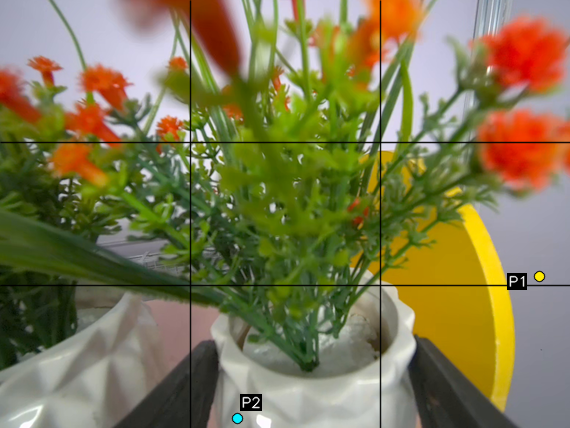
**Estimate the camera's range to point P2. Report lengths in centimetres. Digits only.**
7.9

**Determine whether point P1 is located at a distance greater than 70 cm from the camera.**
No

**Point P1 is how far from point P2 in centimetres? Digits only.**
58.3

